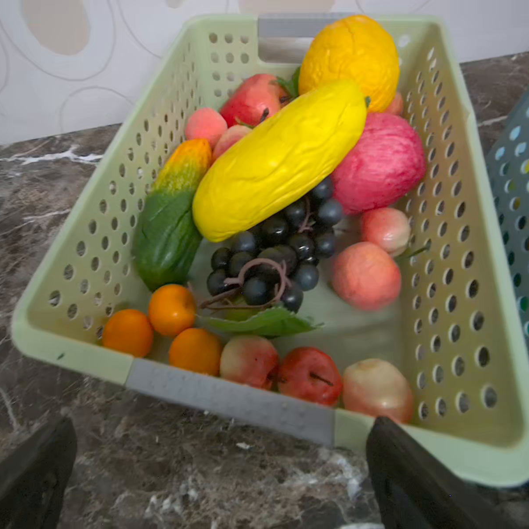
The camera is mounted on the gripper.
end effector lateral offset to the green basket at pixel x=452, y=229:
12.7 centimetres to the right
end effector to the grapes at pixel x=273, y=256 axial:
9.6 centimetres
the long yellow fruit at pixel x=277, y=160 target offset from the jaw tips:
3.6 centimetres to the right, 6.1 centimetres up, 11.8 centimetres forward
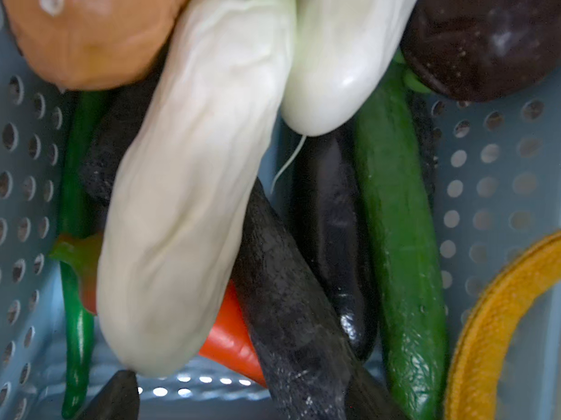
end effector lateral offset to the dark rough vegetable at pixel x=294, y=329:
2.2 centimetres to the right
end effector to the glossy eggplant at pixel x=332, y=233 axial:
6.1 centimetres
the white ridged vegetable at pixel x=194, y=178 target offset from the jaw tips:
1.3 centimetres to the left, 5.6 centimetres up, 2.5 centimetres forward
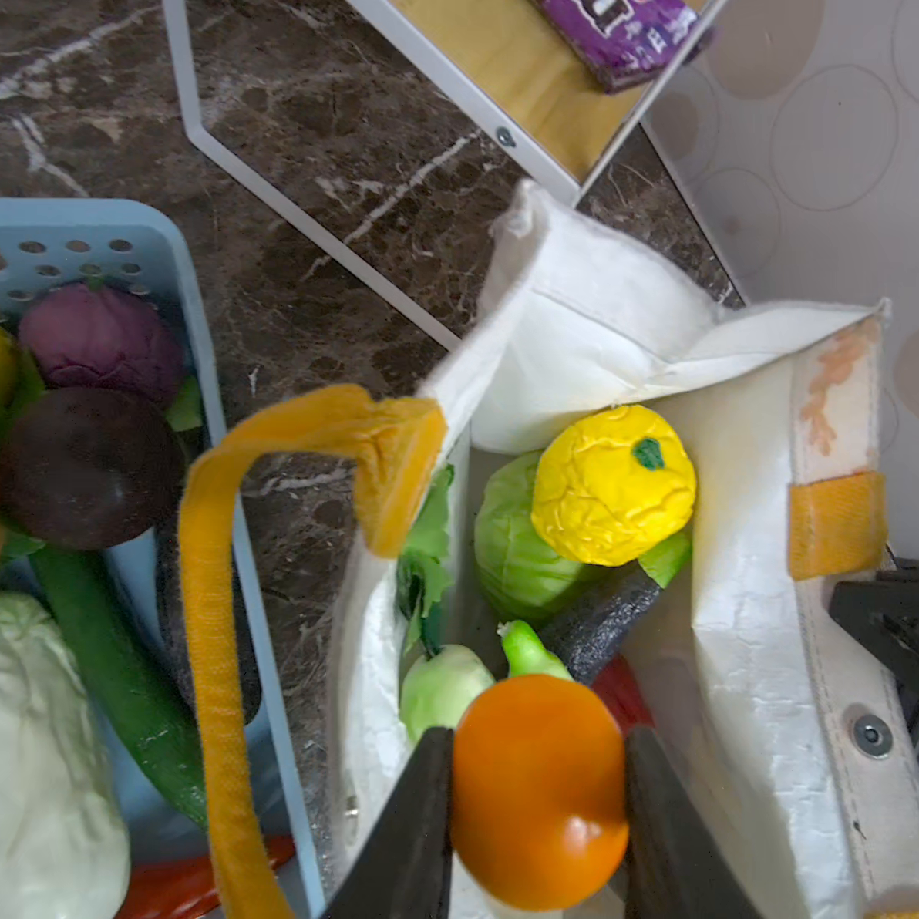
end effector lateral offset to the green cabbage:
0.8 centimetres to the left
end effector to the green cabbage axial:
15.6 centimetres
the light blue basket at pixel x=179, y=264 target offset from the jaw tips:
14.9 centimetres to the left, 6.0 centimetres up, 17.3 centimetres forward
